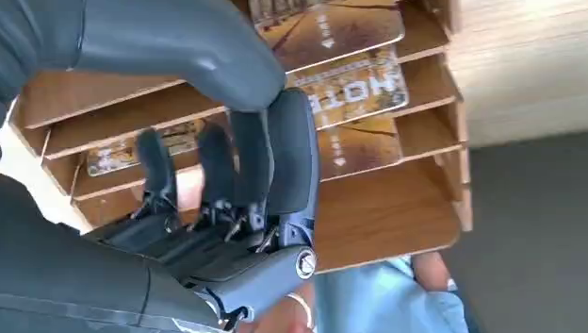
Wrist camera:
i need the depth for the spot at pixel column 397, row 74 Looks like 0.174 metres.
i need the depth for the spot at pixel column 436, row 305 Looks like 0.832 metres.
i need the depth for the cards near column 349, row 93 Looks like 0.177 metres.
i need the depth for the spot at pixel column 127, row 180 Looks like 0.211 metres.
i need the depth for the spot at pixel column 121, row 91 Looks like 0.181 metres.
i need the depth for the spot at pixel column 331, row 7 Looks like 0.167 metres.
